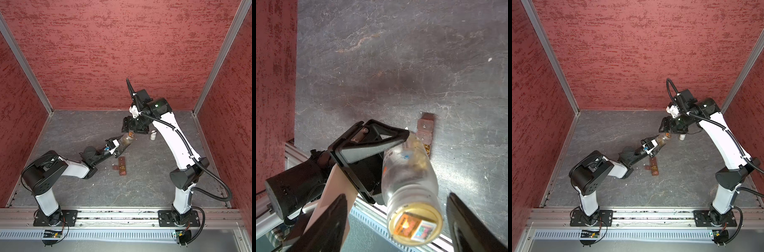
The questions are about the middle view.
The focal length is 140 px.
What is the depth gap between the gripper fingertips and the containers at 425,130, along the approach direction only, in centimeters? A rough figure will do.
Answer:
About 25cm
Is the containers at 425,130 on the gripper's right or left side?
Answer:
Right
